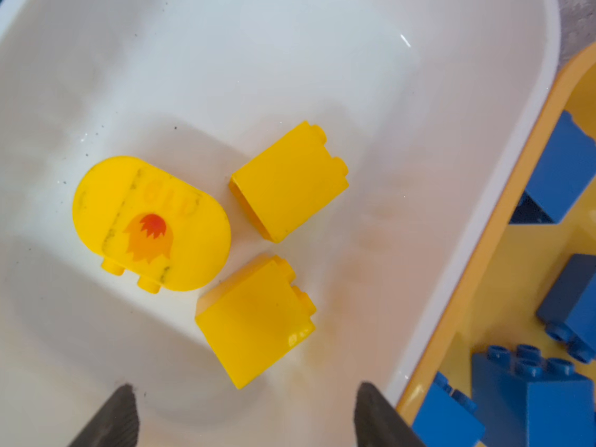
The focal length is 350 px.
Depth reading at the point at 267,433 in millimeters? Roughly is fine. Number only.
157

How far away from the viewer does the point at 373,325 sit in millimeters? Roughly is fine. Number only.
141

Estimate how far from the lens the point at 454,206 is. (Unit: millimeters) Roughly is fine. Number only.
138

When you look at this photo, can you tell me which of the two, the point at 56,70 or the point at 221,25, is positioned farther away from the camera that took it?
point at 221,25

How far is the point at 236,439 from where the picture was taken in millimeters? Roughly is fine. Number only.
161

what depth is the point at 207,414 at
(Unit: millimeters) Roughly is fine. Number only.
167

